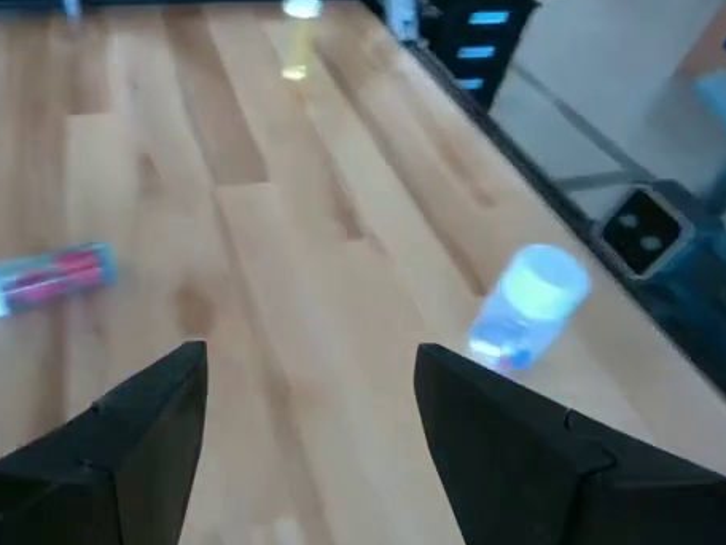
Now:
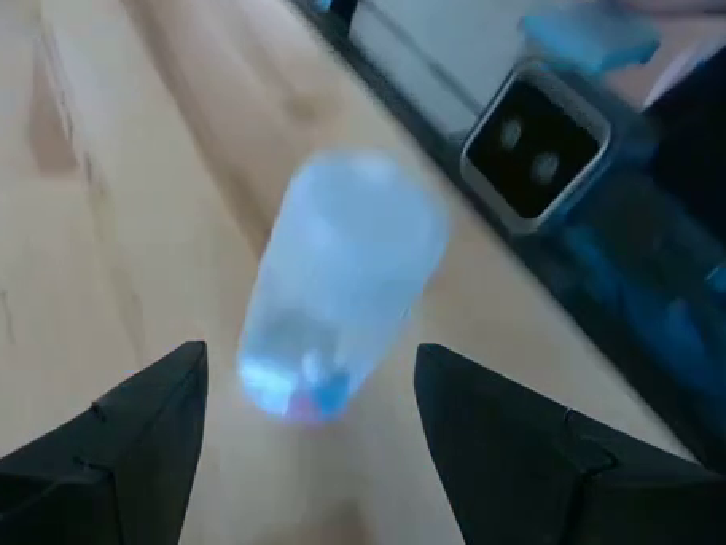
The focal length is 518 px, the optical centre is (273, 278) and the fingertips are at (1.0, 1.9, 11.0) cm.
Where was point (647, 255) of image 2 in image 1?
[716, 298]
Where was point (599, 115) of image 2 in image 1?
[683, 217]
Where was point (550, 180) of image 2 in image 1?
[653, 252]
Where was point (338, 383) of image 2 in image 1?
[523, 355]
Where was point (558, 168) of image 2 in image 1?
[659, 246]
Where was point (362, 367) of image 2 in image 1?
[536, 349]
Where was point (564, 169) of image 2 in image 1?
[662, 246]
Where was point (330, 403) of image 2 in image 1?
[519, 364]
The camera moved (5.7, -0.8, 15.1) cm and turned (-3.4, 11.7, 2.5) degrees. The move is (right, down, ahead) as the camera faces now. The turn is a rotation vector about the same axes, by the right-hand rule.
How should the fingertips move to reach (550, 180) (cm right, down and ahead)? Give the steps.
In image 1: (653, 252)
Lens distortion: too large to triangulate
Depth ≈ 17.3 cm
Right of the camera = (x − centre x) × depth ÷ focal length = (550 − 273) × 17.3 ÷ 518 = 9.3 cm
Down from the camera = (y − centre y) × depth ÷ focal length = (180 − 278) × 17.3 ÷ 518 = -3.3 cm
Offset = (right, down, depth) − fingertips = (9.3, -3.3, 17.3) − (1.0, 1.9, 11.0) = (8.3, -5.2, 6.3) cm
Between the fingers? no
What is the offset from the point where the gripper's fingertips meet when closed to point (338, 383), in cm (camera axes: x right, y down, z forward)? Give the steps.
In image 1: (523, 355)
Lens distortion: small
With the camera's turn undone = (523, 355) rotated by (3.4, -11.7, -2.5) degrees = (404, 311)
Parallax in y = 311 − 383 = -72 px
Pixels from centre = 311 − 278 = 33 px
Depth = (focal length × move down − pixels from centre × move ahead) ÷ parallax = (518 × (-0.8) − 33 × 15.1) ÷ (-72) = (-414.4 − 498.3) ÷ (-72) = -912.7 ÷ (-72) = 12.7 cm
Right of the camera = (x − centre x) × depth ÷ focal length = (338 − 273) × 12.7 ÷ 518 = 1.6 cm
Down from the camera = (y − centre y) × depth ÷ focal length = (383 − 278) × 12.7 ÷ 518 = 2.6 cm
Offset = (right, down, depth) − fingertips = (1.6, 2.6, 12.7) − (1.0, 1.9, 11.0) = (0.6, 0.7, 1.7) cm
Between the fingers? maybe
